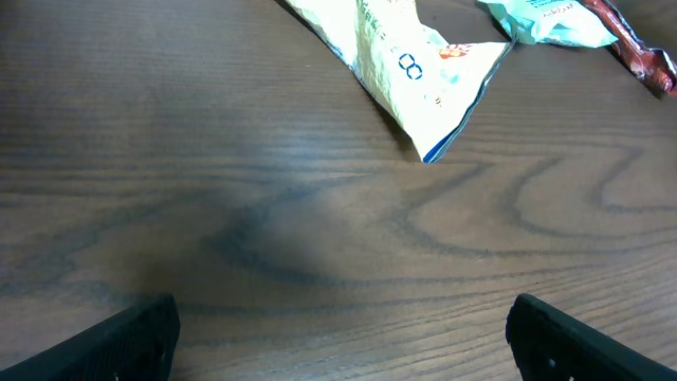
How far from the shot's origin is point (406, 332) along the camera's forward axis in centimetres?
20.6

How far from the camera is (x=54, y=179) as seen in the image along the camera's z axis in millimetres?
184

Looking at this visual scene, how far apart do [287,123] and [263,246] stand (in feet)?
0.289

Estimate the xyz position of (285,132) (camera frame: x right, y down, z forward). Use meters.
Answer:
(-0.038, -0.040, 0.235)

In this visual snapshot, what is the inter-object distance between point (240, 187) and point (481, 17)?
307mm

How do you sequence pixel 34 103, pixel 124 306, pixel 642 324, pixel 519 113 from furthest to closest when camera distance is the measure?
pixel 519 113 > pixel 642 324 > pixel 34 103 > pixel 124 306

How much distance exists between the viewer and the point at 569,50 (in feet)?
1.237

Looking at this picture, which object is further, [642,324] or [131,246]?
[642,324]

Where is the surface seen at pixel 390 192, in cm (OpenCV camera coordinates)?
(3.5, 0.1, 24.1)

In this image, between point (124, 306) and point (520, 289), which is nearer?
point (124, 306)

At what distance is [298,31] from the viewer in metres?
0.276

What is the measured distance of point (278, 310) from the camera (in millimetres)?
191

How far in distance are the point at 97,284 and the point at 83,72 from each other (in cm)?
13.3

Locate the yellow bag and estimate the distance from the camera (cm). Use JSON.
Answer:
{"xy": [412, 73], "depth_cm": 22.3}

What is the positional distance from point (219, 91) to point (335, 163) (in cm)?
9.3

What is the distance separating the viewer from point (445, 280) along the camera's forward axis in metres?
0.226

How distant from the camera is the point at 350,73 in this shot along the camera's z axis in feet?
0.896

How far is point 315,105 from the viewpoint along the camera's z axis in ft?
0.826
